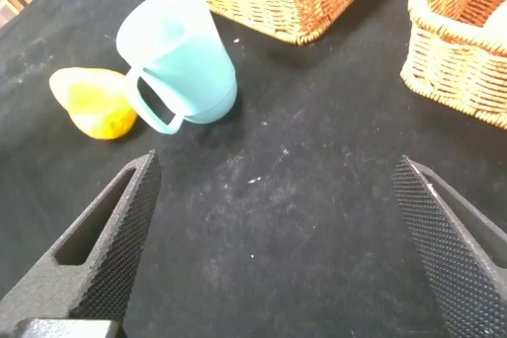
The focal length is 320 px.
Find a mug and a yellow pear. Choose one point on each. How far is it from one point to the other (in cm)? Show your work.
Mug: pixel (170, 47), depth ≈ 23.5 cm
Yellow pear: pixel (87, 88), depth ≈ 30.4 cm
Difference in the image plane ≈ 9.8 cm
Depth difference = 30.4 − 23.5 = 6.9 cm
Straight-line distance = √(difference in the image plane² + depth difference²) = √(9.8² + 6.9²) = 12.0 cm
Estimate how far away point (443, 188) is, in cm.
10.3
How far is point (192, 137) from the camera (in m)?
0.318
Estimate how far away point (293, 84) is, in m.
0.307
